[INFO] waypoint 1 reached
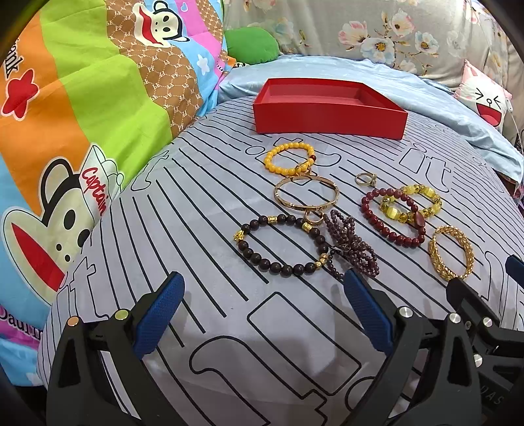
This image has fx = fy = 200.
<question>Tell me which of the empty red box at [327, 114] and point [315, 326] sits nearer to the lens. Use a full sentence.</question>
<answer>The nearer to the camera, of the empty red box at [327, 114] and point [315, 326], is point [315, 326].</answer>
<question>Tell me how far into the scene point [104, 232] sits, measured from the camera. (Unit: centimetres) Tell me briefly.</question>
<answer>The photo places point [104, 232] at a depth of 17.9 cm.</answer>
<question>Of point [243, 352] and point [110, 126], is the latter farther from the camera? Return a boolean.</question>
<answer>true</answer>
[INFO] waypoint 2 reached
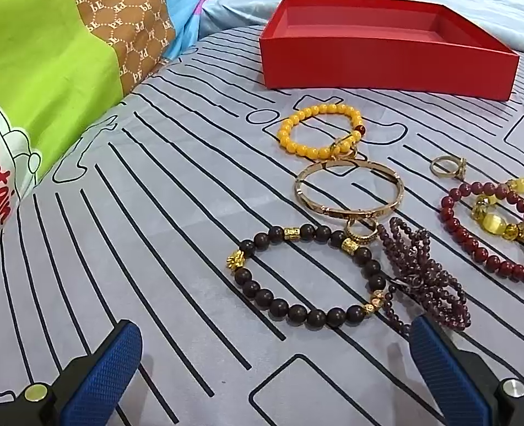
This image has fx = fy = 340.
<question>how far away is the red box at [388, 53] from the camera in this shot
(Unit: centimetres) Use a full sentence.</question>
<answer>The red box at [388, 53] has a depth from the camera of 25.0 cm.</answer>
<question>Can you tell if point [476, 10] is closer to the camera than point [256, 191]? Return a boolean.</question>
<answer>false</answer>
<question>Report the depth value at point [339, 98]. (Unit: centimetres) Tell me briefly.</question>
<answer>Point [339, 98] sits 27.0 cm from the camera.</answer>
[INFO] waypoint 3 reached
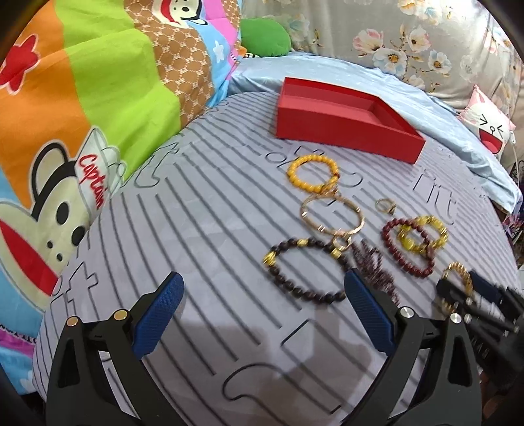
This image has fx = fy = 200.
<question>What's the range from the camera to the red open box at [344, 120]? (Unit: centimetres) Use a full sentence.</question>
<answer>The red open box at [344, 120] appears at a camera distance of 23.8 cm.</answer>
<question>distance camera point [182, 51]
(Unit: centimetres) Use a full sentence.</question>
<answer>By my estimate, point [182, 51] is 26.9 cm from the camera.</answer>
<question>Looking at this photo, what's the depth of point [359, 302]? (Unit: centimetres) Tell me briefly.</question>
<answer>Point [359, 302] appears at a camera distance of 9.2 cm.</answer>
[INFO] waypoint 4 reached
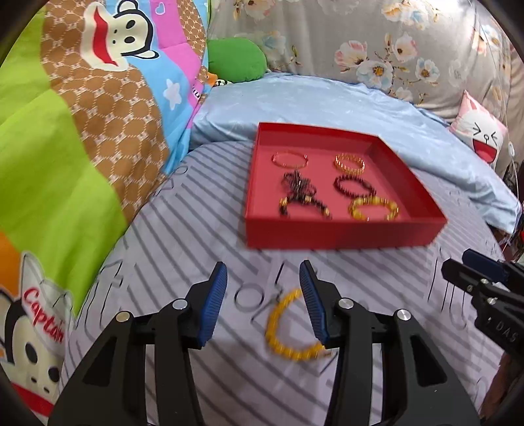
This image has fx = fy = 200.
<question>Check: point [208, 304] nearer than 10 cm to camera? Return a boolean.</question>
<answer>true</answer>
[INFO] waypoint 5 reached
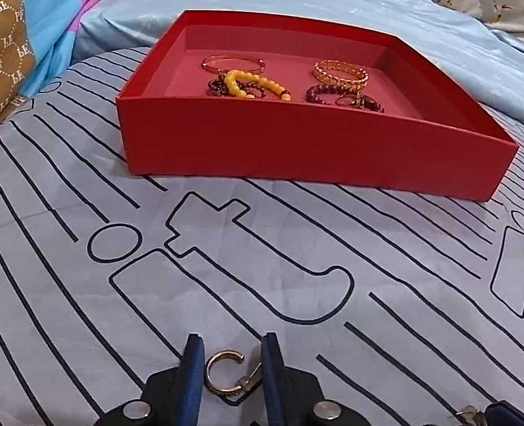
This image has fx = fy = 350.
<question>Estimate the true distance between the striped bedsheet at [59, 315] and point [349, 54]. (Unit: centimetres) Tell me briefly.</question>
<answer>The striped bedsheet at [59, 315] and point [349, 54] are 38.4 cm apart.</answer>
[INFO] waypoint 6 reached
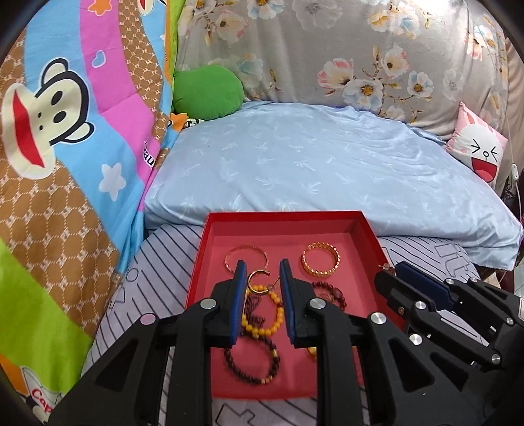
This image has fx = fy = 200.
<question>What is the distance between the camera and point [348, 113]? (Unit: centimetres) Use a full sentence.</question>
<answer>From the viewpoint of this photo, point [348, 113] is 82.4 cm away.</answer>
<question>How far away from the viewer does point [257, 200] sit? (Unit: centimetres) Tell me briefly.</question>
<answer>The camera's distance to point [257, 200] comes out to 33.2 cm.</answer>
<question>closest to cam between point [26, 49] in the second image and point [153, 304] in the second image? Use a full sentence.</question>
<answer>Measured from the camera, the closer of point [26, 49] in the second image and point [153, 304] in the second image is point [153, 304] in the second image.</answer>
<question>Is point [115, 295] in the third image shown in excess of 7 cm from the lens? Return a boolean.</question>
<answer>true</answer>
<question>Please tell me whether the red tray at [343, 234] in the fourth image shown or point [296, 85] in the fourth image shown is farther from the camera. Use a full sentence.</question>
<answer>Of the red tray at [343, 234] in the fourth image shown and point [296, 85] in the fourth image shown, the one farther from the camera is point [296, 85] in the fourth image shown.</answer>
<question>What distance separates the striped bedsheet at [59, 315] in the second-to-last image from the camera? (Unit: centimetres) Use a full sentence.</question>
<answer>The distance between the lens and the striped bedsheet at [59, 315] in the second-to-last image is 12.2 cm.</answer>
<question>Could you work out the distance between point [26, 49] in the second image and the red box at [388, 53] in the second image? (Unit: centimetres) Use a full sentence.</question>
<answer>A string stretched from point [26, 49] in the second image to the red box at [388, 53] in the second image would measure 33.9 cm.</answer>
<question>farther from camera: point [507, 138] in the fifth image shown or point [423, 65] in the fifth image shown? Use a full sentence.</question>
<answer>Of the pair point [507, 138] in the fifth image shown and point [423, 65] in the fifth image shown, the one farther out is point [423, 65] in the fifth image shown.</answer>
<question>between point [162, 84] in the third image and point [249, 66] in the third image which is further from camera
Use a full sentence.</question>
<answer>Comparing point [162, 84] in the third image with point [249, 66] in the third image, the object at greater depth is point [249, 66] in the third image.</answer>
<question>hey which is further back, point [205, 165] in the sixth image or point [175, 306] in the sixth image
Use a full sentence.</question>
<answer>For point [205, 165] in the sixth image versus point [175, 306] in the sixth image, the deeper object is point [205, 165] in the sixth image.</answer>
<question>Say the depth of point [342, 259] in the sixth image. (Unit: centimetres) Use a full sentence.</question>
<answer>Looking through the camera, point [342, 259] in the sixth image is about 28.4 cm away.</answer>
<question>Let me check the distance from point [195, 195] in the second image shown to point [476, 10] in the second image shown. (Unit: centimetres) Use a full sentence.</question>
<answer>The segment joining point [195, 195] in the second image shown and point [476, 10] in the second image shown has a length of 60.6 cm.</answer>
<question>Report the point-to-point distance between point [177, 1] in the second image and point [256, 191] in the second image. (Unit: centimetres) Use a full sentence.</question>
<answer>From point [177, 1] in the second image to point [256, 191] in the second image it is 40.6 cm.</answer>
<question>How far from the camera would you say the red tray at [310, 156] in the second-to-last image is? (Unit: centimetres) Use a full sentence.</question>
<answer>The z-distance from the camera to the red tray at [310, 156] in the second-to-last image is 18.7 cm.</answer>
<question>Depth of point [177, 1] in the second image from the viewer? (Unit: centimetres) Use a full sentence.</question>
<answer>The photo places point [177, 1] in the second image at a depth of 43.1 cm.</answer>
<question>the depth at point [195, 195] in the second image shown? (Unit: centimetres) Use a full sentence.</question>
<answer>Point [195, 195] in the second image shown lies at roughly 20.2 cm from the camera.</answer>
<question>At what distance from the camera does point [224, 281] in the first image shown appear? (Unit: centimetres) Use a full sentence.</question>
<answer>The range from the camera to point [224, 281] in the first image shown is 13.8 cm.</answer>
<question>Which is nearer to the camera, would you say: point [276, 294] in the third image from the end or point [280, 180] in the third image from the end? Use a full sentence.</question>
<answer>Comparing point [276, 294] in the third image from the end with point [280, 180] in the third image from the end, the nearer to the camera is point [276, 294] in the third image from the end.</answer>
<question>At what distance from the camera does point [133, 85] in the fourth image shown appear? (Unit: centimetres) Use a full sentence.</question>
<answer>The photo places point [133, 85] in the fourth image shown at a depth of 21.2 cm.</answer>
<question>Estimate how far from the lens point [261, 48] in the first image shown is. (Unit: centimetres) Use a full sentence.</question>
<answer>By my estimate, point [261, 48] in the first image shown is 81.0 cm from the camera.</answer>
